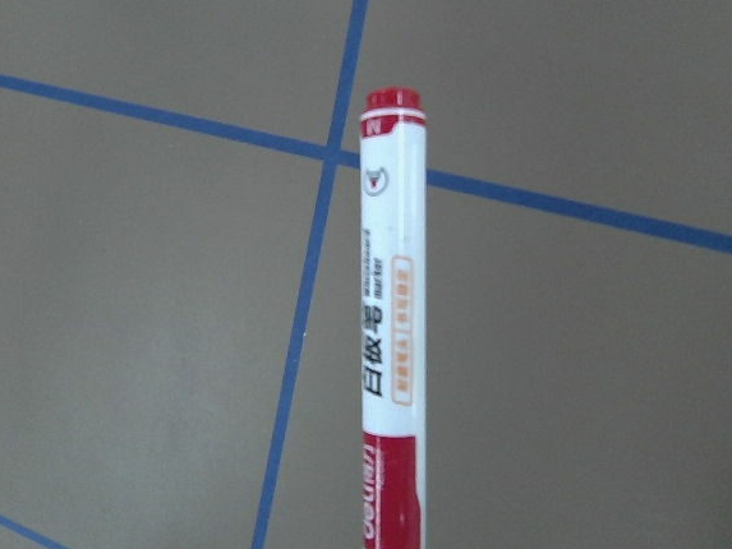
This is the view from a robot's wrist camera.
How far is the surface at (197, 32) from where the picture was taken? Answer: 413mm.
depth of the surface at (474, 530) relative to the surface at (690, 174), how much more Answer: 69mm.
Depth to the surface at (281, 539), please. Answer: 453mm.
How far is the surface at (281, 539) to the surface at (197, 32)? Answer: 380mm.
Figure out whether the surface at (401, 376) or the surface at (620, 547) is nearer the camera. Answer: The surface at (401, 376).
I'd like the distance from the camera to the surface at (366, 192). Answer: 125mm.
